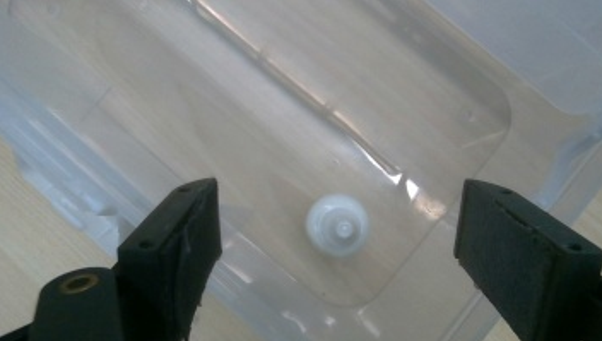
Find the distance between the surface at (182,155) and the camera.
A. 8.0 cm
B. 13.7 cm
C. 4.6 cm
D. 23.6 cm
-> D. 23.6 cm
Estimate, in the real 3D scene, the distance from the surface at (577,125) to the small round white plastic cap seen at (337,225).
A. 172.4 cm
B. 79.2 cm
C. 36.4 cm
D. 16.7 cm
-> D. 16.7 cm
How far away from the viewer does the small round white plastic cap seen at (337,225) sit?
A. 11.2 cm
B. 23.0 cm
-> B. 23.0 cm
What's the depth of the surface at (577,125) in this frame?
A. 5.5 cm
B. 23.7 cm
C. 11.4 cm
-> B. 23.7 cm
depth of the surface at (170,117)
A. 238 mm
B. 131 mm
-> A. 238 mm
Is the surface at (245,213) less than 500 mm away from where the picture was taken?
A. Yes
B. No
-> A. Yes
